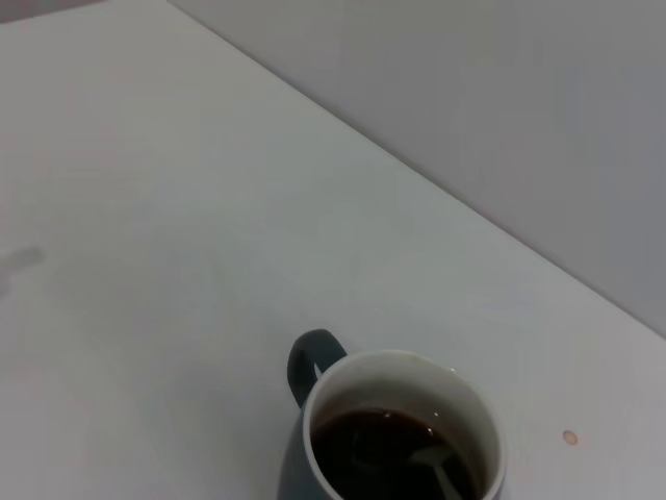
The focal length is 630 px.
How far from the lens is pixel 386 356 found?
10.53 inches

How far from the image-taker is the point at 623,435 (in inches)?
14.04

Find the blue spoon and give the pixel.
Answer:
[437, 463]

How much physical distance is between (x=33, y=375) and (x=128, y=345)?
0.163ft

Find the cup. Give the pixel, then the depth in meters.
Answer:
(385, 438), 0.278 meters

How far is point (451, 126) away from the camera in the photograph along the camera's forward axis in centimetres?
45.7

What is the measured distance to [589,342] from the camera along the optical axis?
0.402 m

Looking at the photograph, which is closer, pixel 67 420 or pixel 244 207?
pixel 67 420

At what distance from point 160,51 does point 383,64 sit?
23.8 centimetres

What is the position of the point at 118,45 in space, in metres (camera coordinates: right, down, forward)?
(-0.208, -0.194, 0.597)

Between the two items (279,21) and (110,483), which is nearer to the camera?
(110,483)

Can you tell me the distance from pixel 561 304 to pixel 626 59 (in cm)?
16.1

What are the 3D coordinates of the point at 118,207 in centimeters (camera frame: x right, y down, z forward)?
(-15.4, -3.0, 44.0)

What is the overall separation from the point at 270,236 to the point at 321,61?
0.601ft

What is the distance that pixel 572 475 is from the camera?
0.336 metres

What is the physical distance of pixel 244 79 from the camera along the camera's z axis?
0.580 meters

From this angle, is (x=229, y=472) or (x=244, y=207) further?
(x=244, y=207)

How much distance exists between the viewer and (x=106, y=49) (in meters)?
0.589

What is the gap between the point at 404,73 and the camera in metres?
0.469
